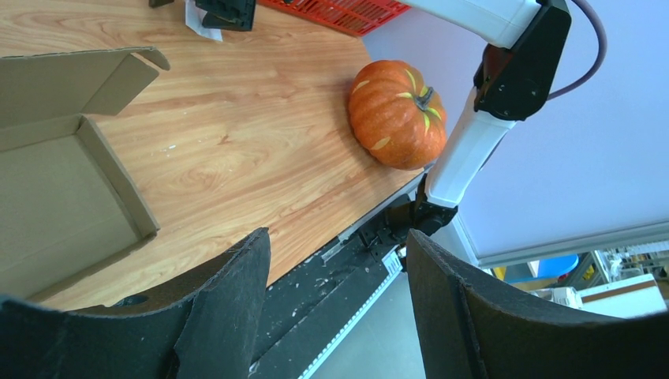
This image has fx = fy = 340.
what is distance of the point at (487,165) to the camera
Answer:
Approximately 837 millimetres.
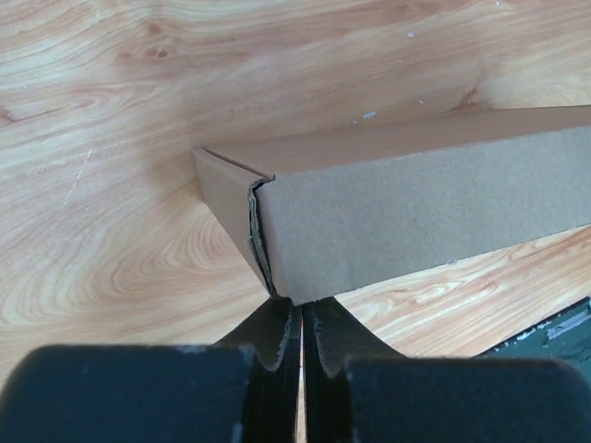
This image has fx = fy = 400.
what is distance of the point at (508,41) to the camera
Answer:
Approximately 263 millimetres.
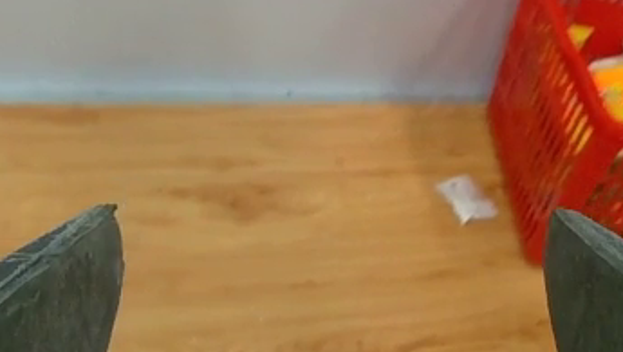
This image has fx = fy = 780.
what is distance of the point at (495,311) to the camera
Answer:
Approximately 797 millimetres.
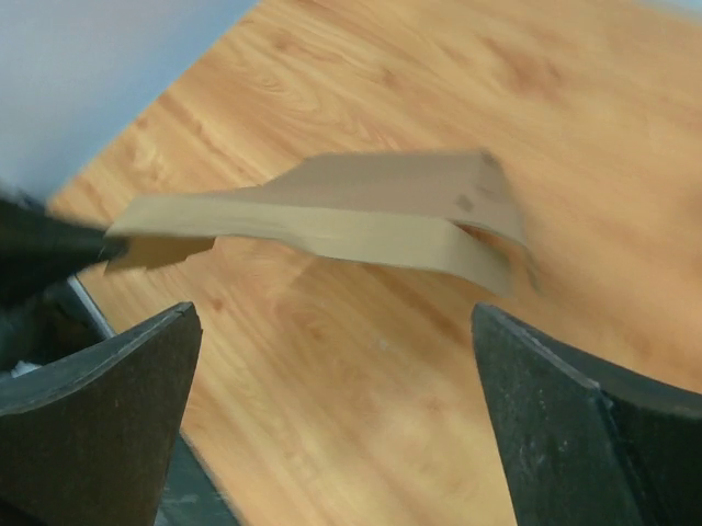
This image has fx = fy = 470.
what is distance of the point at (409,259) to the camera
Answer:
Approximately 230 millimetres.
